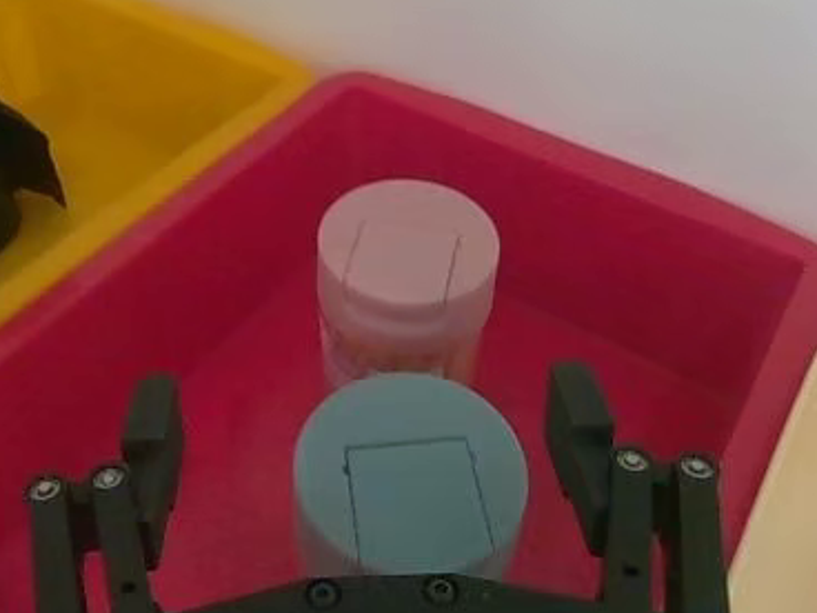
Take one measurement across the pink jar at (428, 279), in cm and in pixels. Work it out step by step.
Real span ≈ 4.7 cm
Edges: (315, 283), (495, 277)
Span in the image = √((495 − 315)² + (283 − 277)²) = 180 px
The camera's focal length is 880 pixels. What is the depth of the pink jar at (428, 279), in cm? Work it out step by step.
Depth = focal length × real span / span in the image = 880 × 4.7 / 180 = 23.0 cm
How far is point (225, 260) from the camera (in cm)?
28.9
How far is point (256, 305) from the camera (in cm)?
31.4
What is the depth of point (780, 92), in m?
0.248
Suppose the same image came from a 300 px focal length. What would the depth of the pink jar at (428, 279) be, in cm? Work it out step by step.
Depth = focal length × real span / span in the image = 300 × 4.7 / 180 = 7.8 cm
